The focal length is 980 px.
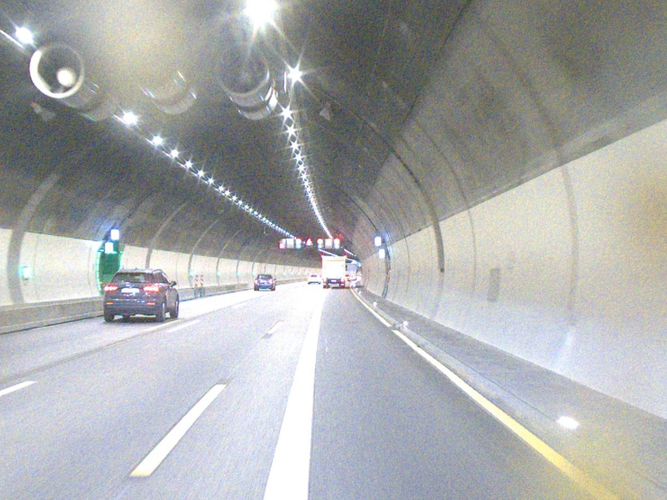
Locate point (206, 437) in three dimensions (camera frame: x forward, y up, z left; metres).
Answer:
(9.66, -1.76, 1.26)

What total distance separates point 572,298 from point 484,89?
4.10 metres

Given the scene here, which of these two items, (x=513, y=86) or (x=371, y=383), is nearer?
(x=371, y=383)

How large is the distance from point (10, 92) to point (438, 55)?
638 inches

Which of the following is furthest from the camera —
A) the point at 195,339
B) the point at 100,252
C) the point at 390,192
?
the point at 100,252

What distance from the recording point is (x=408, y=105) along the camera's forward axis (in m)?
24.0

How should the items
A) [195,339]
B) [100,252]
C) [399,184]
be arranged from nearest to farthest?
[195,339], [399,184], [100,252]

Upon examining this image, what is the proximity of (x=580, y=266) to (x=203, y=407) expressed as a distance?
6201 mm

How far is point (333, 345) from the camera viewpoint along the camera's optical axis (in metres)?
21.8

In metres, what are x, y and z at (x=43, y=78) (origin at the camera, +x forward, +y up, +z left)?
(27.84, 4.59, 8.16)

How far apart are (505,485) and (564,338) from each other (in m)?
7.68

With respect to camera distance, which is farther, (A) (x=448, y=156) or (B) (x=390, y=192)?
(B) (x=390, y=192)

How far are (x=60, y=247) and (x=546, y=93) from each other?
3742 cm

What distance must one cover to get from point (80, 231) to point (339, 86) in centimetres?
2588

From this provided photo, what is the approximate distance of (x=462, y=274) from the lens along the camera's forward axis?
1061 inches

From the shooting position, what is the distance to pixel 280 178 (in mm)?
72091

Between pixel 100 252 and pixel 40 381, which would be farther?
pixel 100 252

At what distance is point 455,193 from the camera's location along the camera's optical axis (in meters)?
25.7

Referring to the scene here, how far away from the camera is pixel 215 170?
206ft

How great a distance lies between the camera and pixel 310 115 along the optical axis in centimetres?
3756

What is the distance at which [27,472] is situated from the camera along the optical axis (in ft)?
26.2

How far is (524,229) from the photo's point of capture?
1850 centimetres

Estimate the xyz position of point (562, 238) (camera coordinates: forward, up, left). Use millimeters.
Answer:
(15780, 170, -3672)
